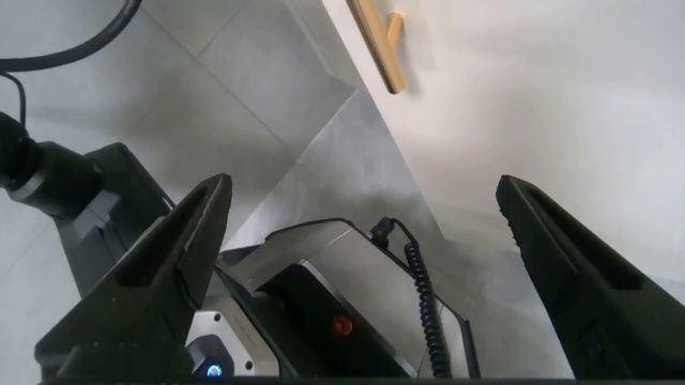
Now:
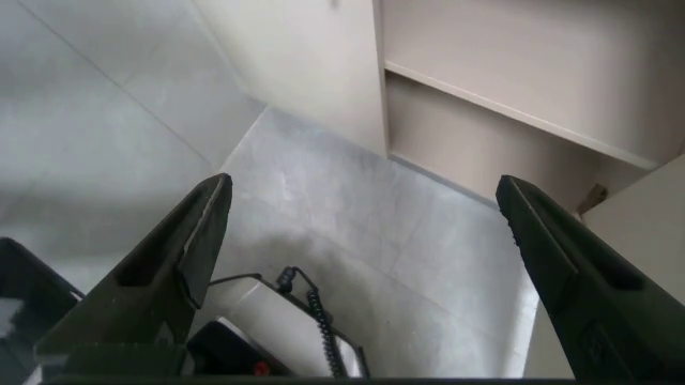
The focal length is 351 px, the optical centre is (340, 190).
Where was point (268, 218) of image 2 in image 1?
[368, 175]
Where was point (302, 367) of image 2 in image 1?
[390, 328]
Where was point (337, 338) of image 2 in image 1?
[438, 302]
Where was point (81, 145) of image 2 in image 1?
[193, 73]
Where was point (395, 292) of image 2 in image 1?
[517, 270]
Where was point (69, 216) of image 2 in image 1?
[179, 146]
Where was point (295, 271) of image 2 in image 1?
[393, 222]
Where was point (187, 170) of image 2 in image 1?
[291, 119]
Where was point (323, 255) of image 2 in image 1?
[428, 218]
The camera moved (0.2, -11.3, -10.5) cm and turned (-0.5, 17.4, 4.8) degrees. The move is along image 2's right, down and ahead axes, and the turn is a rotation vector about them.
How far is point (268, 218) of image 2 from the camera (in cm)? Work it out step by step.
Same point in image 1: (368, 175)
Lens distortion: small
Without the rotation = (368, 175) rotated by (0.5, -17.4, -4.8) degrees = (259, 174)
Parallax in y = 174 - 218 = -44 px
Pixels from centre = 174 - 190 = -16 px
Depth = (focal length * move down - pixels from centre * move ahead) / parallax = (351 * (-11.3) - (-16) * (-10.5)) / (-44) = (-3966.3 - 168) / (-44) = -4134.3 / (-44) = 94.0 cm
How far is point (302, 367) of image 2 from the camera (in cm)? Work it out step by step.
Same point in image 1: (390, 328)
Lens distortion: small
Without the rotation = (390, 328) rotated by (0.5, -17.4, -4.8) degrees = (294, 324)
Parallax in y = 324 - 367 = -43 px
Pixels from centre = 324 - 190 = 134 px
Depth = (focal length * move down - pixels from centre * move ahead) / parallax = (351 * (-11.3) - 134 * (-10.5)) / (-43) = (-3966.3 - (-1407)) / (-43) = -2559.3 / (-43) = 59.5 cm
